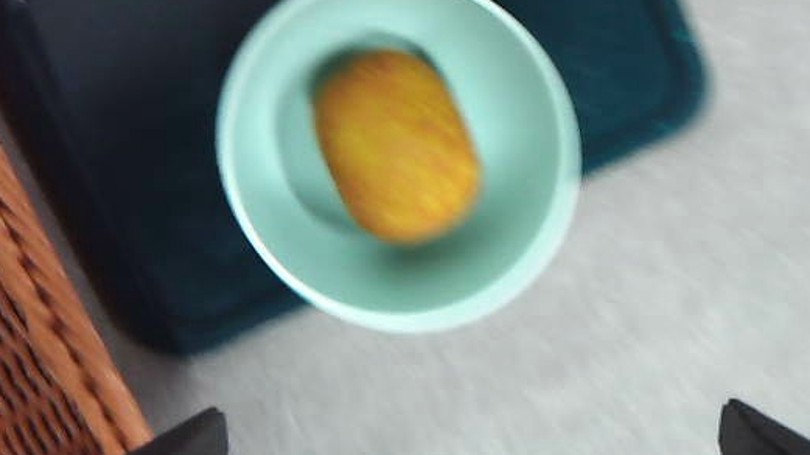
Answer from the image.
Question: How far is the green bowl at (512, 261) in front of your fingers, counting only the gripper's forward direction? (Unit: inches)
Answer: roughly 5.5 in

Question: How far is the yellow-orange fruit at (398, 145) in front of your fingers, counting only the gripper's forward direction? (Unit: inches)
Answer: roughly 5.9 in

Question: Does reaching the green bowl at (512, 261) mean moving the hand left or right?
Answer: right

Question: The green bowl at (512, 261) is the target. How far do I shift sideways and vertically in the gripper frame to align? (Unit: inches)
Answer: right by 0.5 in; down by 0.9 in

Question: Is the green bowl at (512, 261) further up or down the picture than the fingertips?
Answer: up

